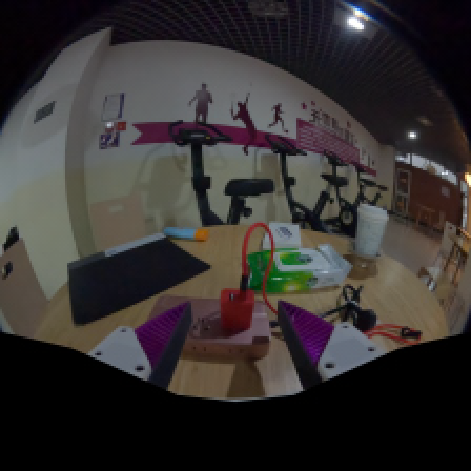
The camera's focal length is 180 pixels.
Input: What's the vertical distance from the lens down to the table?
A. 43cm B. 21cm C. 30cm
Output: B
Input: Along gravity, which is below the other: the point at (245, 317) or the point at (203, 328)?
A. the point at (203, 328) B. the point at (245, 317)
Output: A
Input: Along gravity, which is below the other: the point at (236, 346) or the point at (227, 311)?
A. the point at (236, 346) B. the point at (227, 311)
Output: A
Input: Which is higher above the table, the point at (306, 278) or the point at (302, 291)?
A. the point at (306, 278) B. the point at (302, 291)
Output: A
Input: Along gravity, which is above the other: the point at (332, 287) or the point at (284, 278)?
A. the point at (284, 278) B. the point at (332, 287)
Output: A
